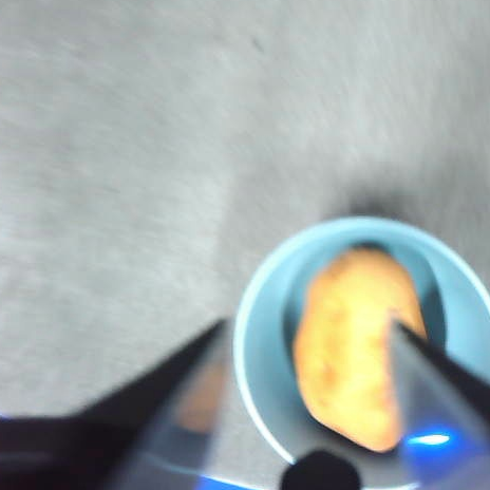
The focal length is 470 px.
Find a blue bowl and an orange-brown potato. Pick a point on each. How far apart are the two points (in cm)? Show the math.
Blue bowl: pixel (462, 321), depth ~ 22.7 cm
Orange-brown potato: pixel (363, 290), depth ~ 21.2 cm
Offset across the image ~ 5.1 cm
Depth offset = 22.7 - 21.2 = 1.5 cm
Straight-line distance = sqrt(offset across the image**2 + depth offset**2) = sqrt(5.1**2 + 1.5**2) = 5.3 cm
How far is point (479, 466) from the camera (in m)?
0.080
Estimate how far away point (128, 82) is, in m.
0.298
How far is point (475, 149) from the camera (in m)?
0.256
